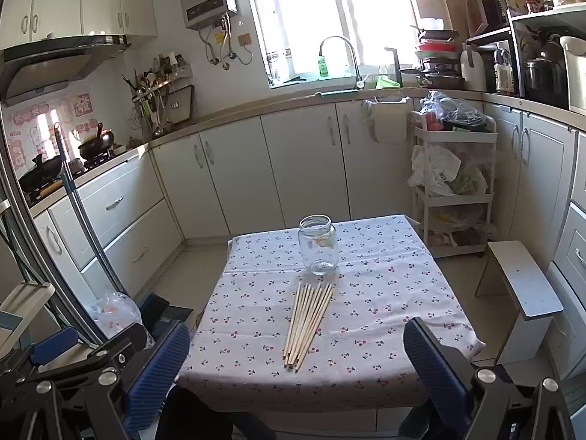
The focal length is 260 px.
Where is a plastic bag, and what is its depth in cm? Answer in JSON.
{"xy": [115, 311], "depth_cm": 74.1}
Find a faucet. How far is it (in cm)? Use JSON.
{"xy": [360, 83], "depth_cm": 130.2}
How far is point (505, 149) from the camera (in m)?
0.796
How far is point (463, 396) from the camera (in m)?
0.061
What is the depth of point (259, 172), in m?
1.366
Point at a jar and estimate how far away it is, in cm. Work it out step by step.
Location: (317, 237)
Edges: (314, 215), (322, 275)
Span in pixels = √((322 - 314)² + (275 - 215)²) = 61 px
Real span ≈ 13.5 cm
Depth = focal length × real span / span in pixels = 260 × 13.5 / 61 = 57.5 cm
